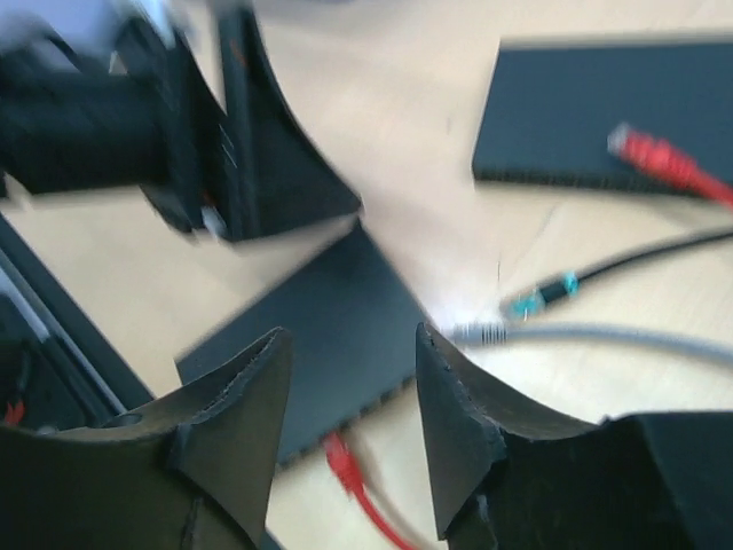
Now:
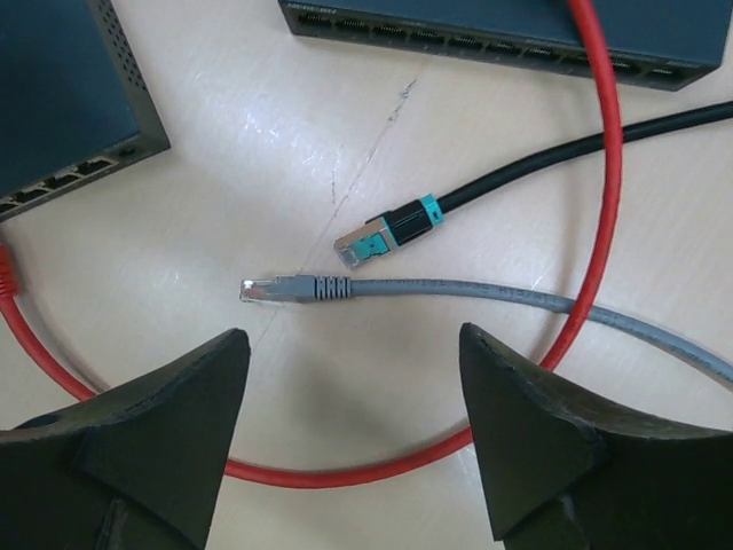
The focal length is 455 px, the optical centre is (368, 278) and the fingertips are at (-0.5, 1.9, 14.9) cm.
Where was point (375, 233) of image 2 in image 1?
[528, 297]
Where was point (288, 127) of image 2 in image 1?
[470, 237]
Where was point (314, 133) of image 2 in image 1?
[487, 240]
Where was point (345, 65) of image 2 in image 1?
[509, 200]
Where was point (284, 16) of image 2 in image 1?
[472, 171]
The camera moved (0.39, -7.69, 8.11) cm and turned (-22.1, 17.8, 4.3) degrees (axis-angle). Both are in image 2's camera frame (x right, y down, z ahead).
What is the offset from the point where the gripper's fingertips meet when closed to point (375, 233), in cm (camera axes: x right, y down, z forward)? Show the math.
Same point in image 1: (528, 297)
Lens distortion: small
Without the rotation = (528, 297) rotated by (22.1, -17.8, -4.3) degrees = (378, 111)
Shift in y = 111 − 233 = -122 px
Pixels from centre = 111 − 278 = -167 px
Depth = (focal length × move down − pixels from centre × move ahead) / shift = (455 × (-7.69) − (-167) × 8.11) / (-122) = (-3498.95 − (-1354.37)) / (-122) = -2144.58 / (-122) = 17.6 cm
Right of the camera = (x − centre x) × depth / focal length = (375 − 368) × 17.6 / 455 = 0.3 cm
Down from the camera = (y − centre y) × depth / focal length = (233 − 278) × 17.6 / 455 = -1.7 cm
From the fingertips = (right, down, depth) − fingertips = (0.3, -1.7, 17.6) − (-0.5, 1.9, 14.9) = (0.8, -3.6, 2.7) cm
Would closing now pinch that exact spot? no
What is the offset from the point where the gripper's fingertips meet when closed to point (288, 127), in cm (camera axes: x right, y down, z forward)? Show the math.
Same point in image 1: (470, 237)
Lens distortion: small
Without the rotation = (470, 237) rotated by (22.1, -17.8, -4.3) degrees = (318, 42)
Shift in y = 42 − 127 = -85 px
Pixels from centre = 42 − 278 = -236 px
Depth = (focal length × move down − pixels from centre × move ahead) / shift = (455 × (-7.69) − (-236) × 8.11) / (-85) = (-3498.95 − (-1913.96)) / (-85) = -1584.99 / (-85) = 18.6 cm
Right of the camera = (x − centre x) × depth / focal length = (288 − 368) × 18.6 / 455 = -3.3 cm
Down from the camera = (y − centre y) × depth / focal length = (127 − 278) × 18.6 / 455 = -6.2 cm
From the fingertips = (right, down, depth) − fingertips = (-3.3, -6.2, 18.6) − (-0.5, 1.9, 14.9) = (-2.8, -8.1, 3.7) cm
Would closing now pinch that exact spot? no
